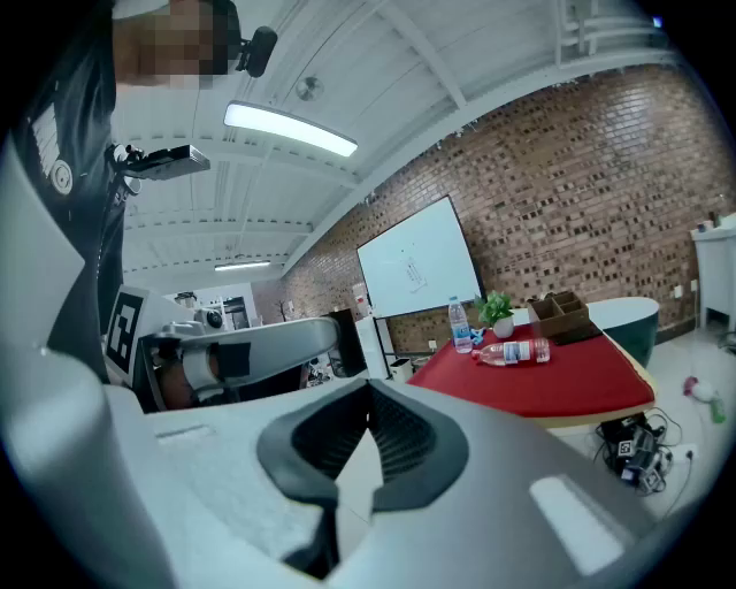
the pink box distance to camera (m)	can't see any pink box
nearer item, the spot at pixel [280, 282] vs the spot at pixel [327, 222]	spot at pixel [327, 222]
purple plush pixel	not found
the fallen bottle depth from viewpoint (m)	0.39
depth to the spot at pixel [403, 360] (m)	2.22
